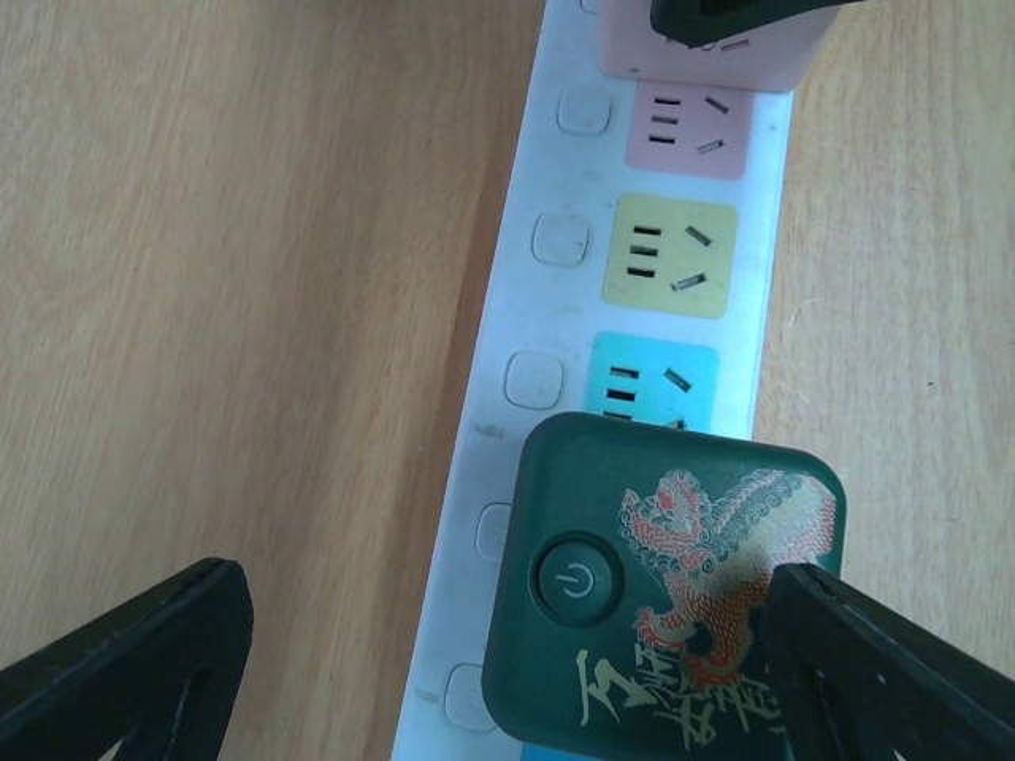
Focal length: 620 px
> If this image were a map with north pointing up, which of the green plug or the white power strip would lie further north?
the white power strip
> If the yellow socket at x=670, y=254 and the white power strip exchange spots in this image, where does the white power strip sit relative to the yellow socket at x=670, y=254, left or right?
right
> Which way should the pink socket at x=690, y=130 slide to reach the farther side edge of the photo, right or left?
left
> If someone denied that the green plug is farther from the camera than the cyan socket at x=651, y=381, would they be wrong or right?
right
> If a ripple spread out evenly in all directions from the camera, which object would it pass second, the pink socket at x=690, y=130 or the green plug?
the pink socket
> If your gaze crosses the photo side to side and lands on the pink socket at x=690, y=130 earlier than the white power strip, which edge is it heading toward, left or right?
left
